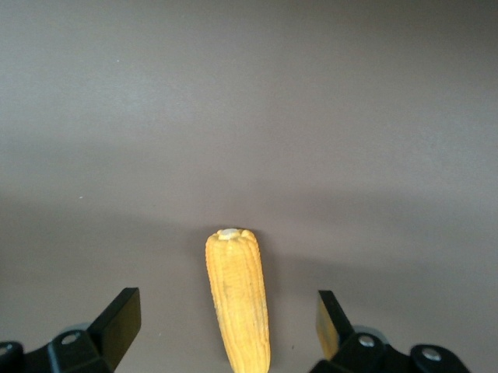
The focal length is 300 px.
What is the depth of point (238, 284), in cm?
27.0
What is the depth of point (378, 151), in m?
0.289
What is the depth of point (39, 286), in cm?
33.8
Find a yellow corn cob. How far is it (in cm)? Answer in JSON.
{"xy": [232, 249], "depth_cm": 27.0}
